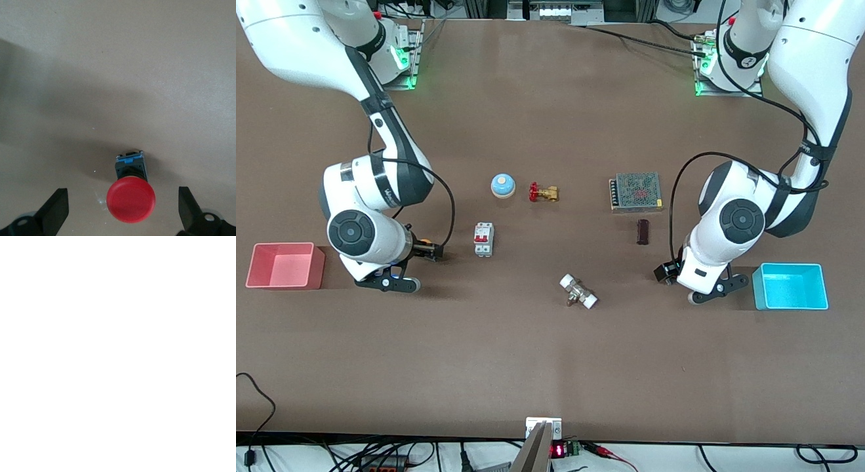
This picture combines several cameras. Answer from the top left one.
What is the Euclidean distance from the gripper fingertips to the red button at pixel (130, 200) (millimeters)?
10 mm
